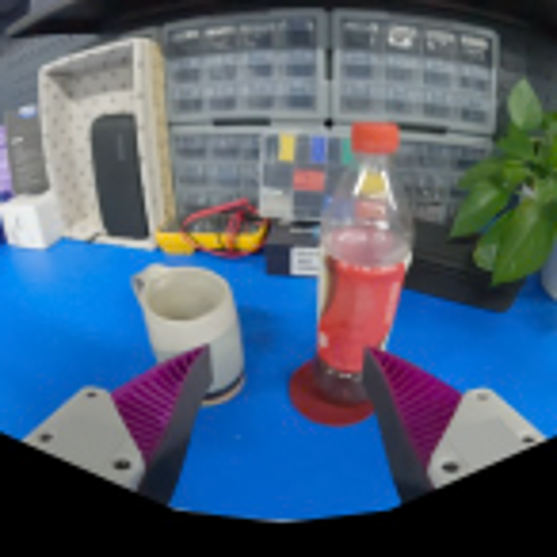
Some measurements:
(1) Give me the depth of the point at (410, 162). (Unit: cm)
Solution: 48.8 cm.
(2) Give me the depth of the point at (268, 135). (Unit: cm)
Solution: 46.2 cm.
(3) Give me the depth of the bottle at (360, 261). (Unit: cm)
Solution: 19.7 cm.
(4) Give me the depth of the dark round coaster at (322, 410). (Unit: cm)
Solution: 28.0 cm.
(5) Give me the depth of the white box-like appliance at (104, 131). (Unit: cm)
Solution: 44.4 cm.
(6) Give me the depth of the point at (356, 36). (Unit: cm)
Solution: 38.5 cm.
